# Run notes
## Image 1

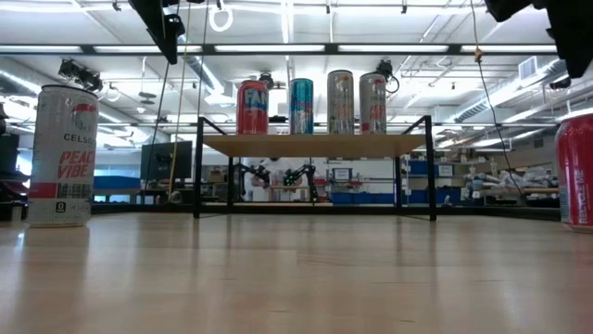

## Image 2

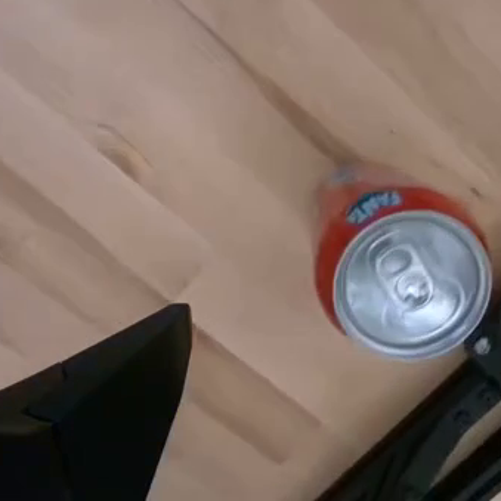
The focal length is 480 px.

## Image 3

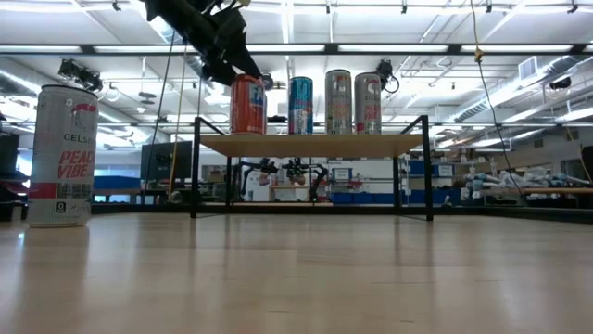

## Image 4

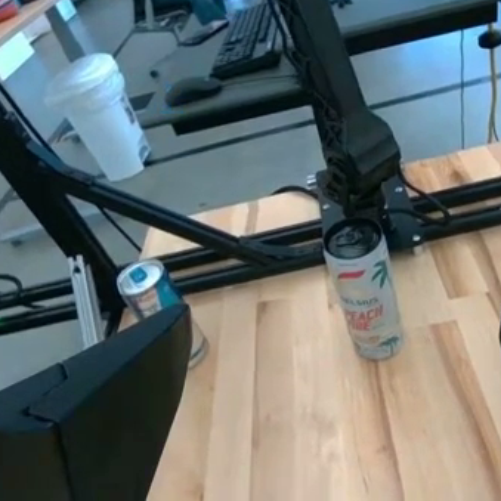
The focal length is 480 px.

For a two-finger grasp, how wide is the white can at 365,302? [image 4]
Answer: Best guess: 5.2 cm.
